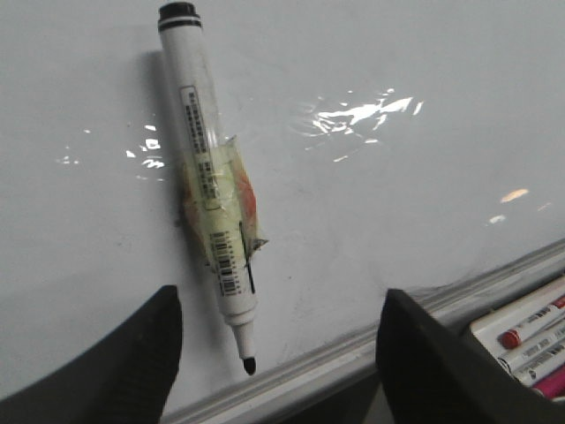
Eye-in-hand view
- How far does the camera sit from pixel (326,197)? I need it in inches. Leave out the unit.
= 8.3
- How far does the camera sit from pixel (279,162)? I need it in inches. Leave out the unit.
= 7.8
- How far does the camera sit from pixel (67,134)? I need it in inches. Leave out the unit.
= 6.2
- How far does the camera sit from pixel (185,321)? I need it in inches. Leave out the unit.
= 7.1
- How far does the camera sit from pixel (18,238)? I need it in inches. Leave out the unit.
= 6.0
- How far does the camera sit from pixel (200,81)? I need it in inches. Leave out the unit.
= 6.2
